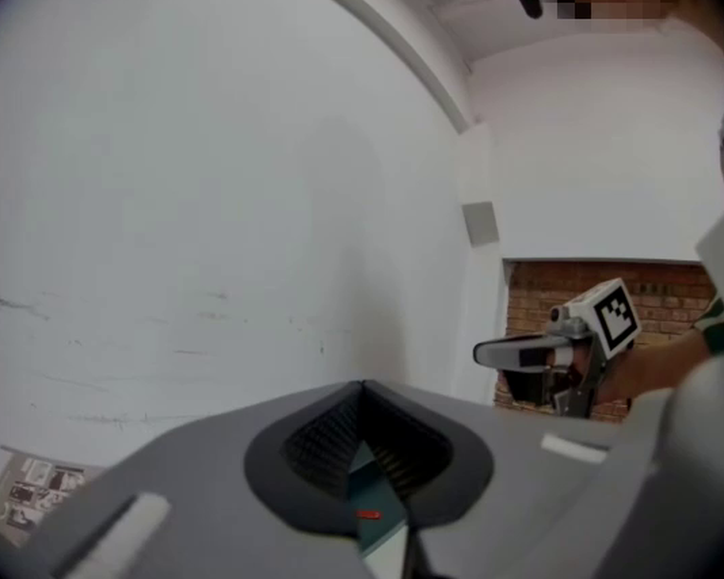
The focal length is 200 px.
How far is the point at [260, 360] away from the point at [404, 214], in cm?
about 52.3 cm
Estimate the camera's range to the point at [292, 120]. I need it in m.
about 0.318 m
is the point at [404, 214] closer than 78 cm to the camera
yes
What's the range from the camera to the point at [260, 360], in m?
about 0.315 m
